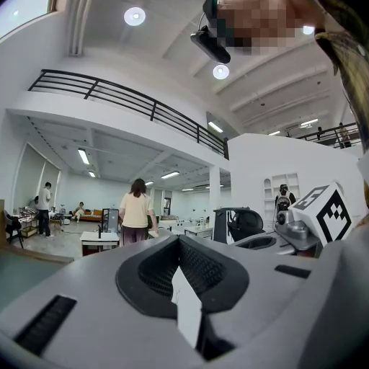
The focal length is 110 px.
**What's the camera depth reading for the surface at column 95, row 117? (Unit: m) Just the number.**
1.37

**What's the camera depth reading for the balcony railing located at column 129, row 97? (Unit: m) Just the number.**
2.02

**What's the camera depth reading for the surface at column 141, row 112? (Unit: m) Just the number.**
2.13

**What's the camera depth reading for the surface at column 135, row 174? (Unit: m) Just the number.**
5.11

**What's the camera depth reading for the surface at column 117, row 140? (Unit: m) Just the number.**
2.38

